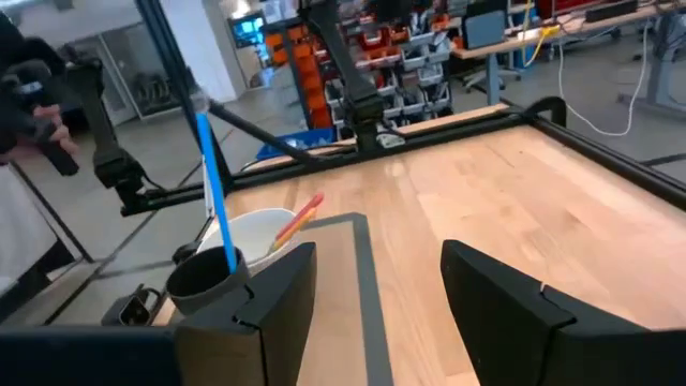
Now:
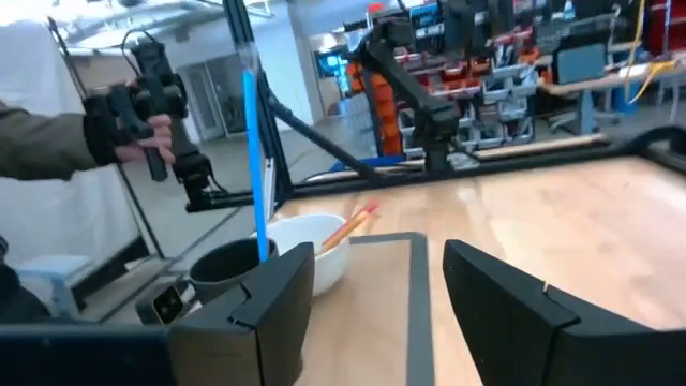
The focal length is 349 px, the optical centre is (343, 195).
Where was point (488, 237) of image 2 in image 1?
[418, 212]
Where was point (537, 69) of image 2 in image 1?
[449, 34]
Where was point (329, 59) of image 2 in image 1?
[244, 25]
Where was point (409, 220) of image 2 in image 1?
[349, 201]
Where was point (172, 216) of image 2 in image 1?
[91, 212]
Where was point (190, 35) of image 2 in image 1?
[75, 4]
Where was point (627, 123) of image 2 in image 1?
[527, 78]
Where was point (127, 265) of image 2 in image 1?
[49, 275]
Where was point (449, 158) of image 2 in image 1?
[378, 137]
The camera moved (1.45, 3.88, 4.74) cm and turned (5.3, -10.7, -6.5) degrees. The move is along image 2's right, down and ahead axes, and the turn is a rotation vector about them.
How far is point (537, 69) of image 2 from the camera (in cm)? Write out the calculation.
In image 1: (449, 34)
Lens distortion: small
Corrected for the turn = (449, 34) rotated by (-5.3, 10.7, 6.5) degrees = (537, 77)
Shift in y = 77 - 69 = 8 px, too small to triangulate
Depth by eye ≈ 213.2 cm
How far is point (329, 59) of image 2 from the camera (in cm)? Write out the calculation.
In image 1: (244, 25)
Lens distortion: small
Corrected for the turn = (244, 25) rotated by (-5.3, 10.7, 6.5) degrees = (331, 62)
Shift in y = 62 - 59 = 3 px, too small to triangulate
Depth by eye ≈ 501.3 cm
